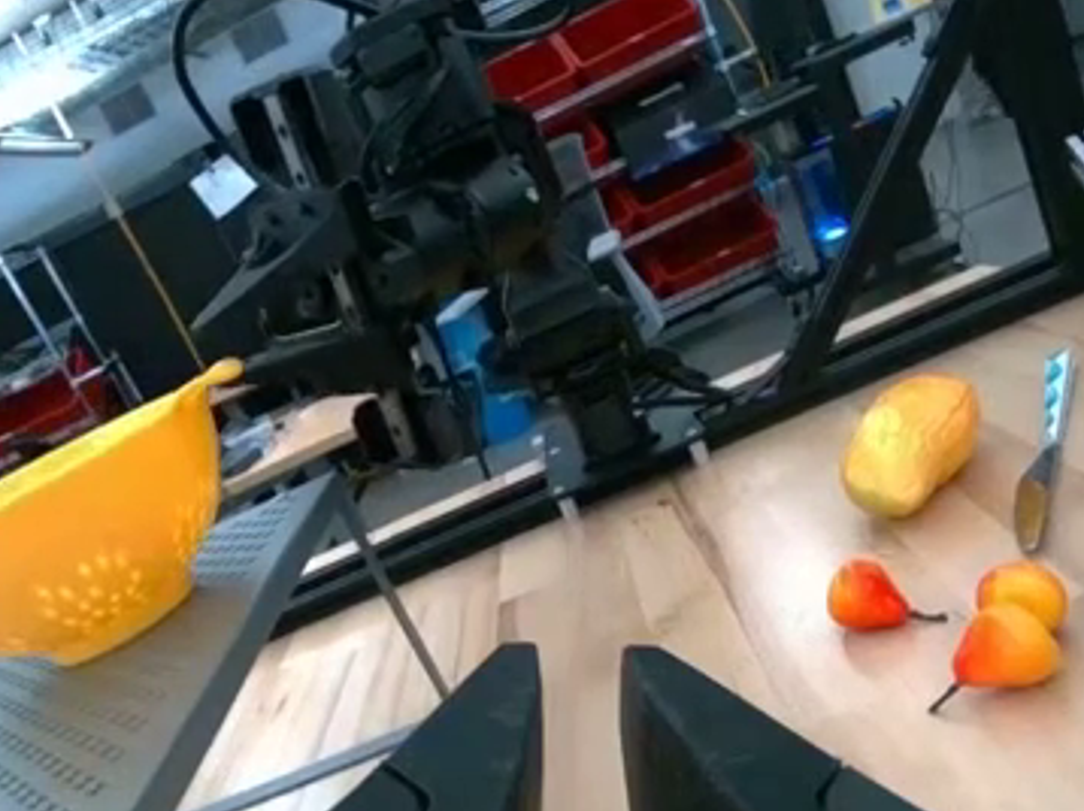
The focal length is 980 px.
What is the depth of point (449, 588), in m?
0.738
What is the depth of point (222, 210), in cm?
467.8
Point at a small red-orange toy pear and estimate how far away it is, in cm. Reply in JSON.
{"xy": [1009, 649], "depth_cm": 35.8}
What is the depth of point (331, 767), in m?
0.564
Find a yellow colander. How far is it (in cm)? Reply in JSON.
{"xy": [46, 567], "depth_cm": 34.3}
